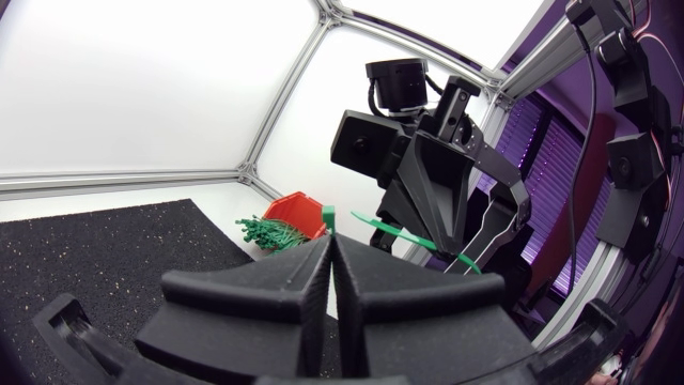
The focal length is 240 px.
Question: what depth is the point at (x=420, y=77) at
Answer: approximately 0.221 m

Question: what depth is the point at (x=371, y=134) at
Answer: approximately 0.192 m

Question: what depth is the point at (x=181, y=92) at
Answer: approximately 0.528 m

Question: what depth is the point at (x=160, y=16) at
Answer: approximately 0.345 m

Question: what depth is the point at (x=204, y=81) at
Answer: approximately 0.579 m

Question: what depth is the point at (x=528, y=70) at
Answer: approximately 0.426 m

